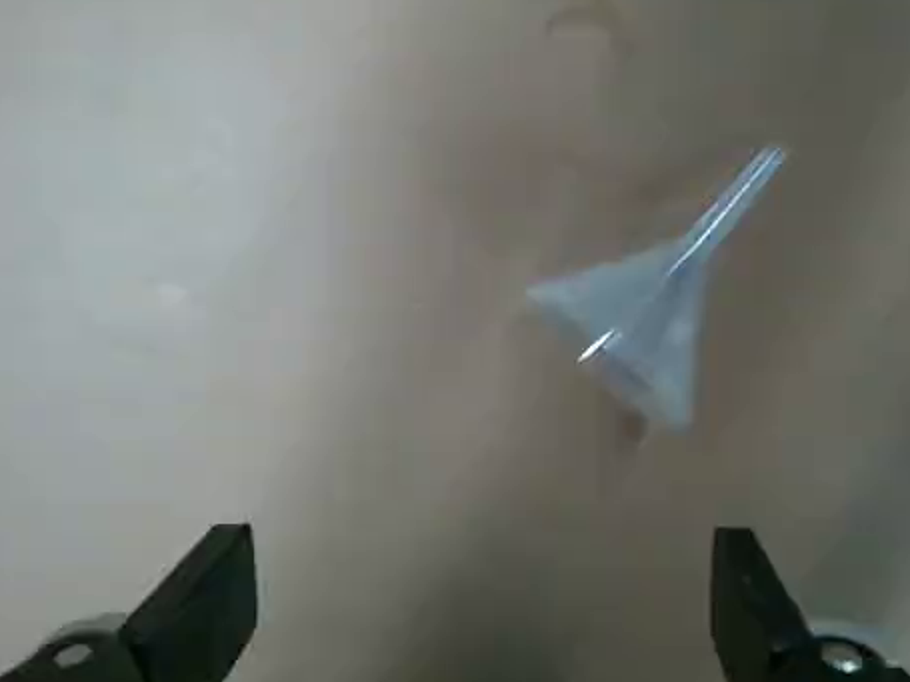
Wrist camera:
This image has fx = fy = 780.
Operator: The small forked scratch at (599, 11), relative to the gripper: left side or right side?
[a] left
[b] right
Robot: [b]
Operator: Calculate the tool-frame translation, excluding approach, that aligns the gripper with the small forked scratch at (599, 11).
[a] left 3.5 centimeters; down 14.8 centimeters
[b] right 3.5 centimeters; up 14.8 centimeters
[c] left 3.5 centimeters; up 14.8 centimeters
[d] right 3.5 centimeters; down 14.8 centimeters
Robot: [b]
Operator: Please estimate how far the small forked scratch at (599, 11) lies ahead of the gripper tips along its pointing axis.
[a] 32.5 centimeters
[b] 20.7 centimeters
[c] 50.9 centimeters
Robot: [b]
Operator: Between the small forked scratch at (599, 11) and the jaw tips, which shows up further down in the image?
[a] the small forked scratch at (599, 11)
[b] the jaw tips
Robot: [b]
